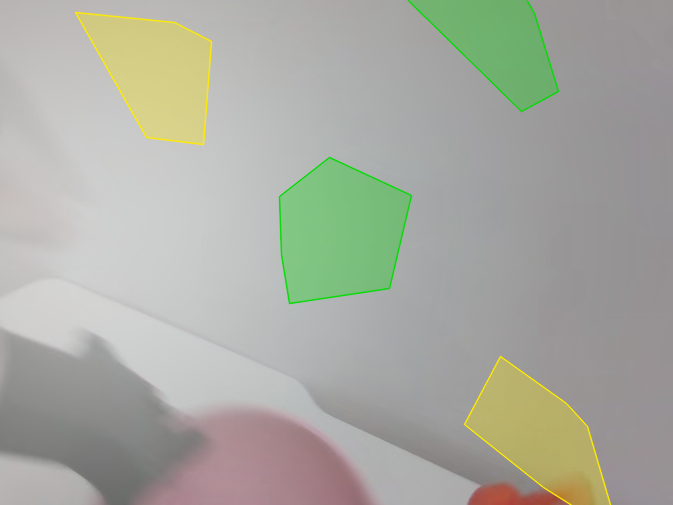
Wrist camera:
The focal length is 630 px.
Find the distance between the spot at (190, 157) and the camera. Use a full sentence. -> The distance from the camera to the spot at (190, 157) is 55.3 cm.
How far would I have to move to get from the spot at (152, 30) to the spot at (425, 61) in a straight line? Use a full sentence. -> The direct distance between the spot at (152, 30) and the spot at (425, 61) works out to 23.2 cm.
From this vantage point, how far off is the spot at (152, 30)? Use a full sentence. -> The spot at (152, 30) sits 50.7 cm from the camera.
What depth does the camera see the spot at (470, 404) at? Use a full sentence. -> The z-distance from the camera to the spot at (470, 404) is 50.9 cm.
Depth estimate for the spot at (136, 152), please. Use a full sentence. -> The scene depth at the spot at (136, 152) is 58.2 cm.
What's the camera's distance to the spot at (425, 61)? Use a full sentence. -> The camera sees the spot at (425, 61) at a depth of 40.9 cm.
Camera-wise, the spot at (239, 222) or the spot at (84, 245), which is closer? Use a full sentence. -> Between the spot at (239, 222) and the spot at (84, 245), the one closer to the camera is the spot at (239, 222).
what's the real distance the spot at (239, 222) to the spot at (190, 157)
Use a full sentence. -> The real-world distance between the spot at (239, 222) and the spot at (190, 157) is approximately 6.9 cm.
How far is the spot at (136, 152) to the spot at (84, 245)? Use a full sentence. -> The Euclidean distance from the spot at (136, 152) to the spot at (84, 245) measures 16.2 cm.
